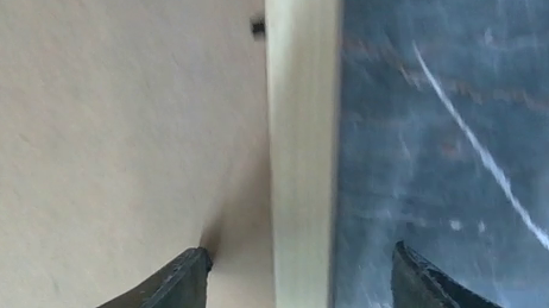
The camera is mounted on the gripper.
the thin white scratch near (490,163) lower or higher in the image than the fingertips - higher
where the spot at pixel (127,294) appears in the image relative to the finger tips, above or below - below
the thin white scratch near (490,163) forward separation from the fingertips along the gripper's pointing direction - 1.1 cm
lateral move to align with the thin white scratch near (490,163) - right: 5.0 cm
